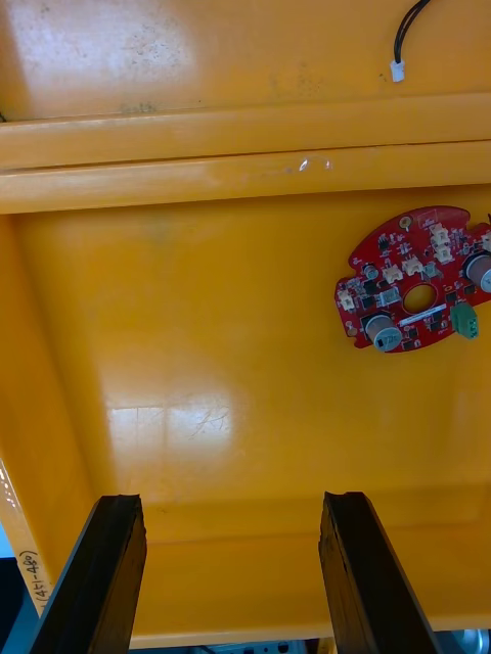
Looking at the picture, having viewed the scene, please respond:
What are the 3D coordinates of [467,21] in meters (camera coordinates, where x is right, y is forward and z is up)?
(0.107, 0.183, 0.136)

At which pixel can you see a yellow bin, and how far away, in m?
(185, 337), 0.246 m

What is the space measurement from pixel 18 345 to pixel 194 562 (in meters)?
0.210

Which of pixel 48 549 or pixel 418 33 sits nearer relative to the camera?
pixel 418 33

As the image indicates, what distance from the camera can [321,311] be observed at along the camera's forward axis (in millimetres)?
240

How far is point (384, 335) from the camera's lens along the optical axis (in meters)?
0.222

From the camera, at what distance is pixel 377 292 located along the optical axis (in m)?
0.225

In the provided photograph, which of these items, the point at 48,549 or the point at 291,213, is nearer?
the point at 291,213

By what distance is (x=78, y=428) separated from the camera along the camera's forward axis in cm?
27.4

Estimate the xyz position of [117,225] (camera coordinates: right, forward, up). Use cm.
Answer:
(-6.4, 21.7, 5.0)

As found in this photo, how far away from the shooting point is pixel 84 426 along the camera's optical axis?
0.274m

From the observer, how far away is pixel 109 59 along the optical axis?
0.188 meters

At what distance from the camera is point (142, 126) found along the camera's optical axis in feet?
0.463

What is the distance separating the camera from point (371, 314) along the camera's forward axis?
23.2 centimetres

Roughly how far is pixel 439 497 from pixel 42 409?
292 millimetres

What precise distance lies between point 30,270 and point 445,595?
13.54 inches

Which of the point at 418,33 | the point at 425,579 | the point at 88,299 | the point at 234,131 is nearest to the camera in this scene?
the point at 234,131

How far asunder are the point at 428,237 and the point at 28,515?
26.3 centimetres
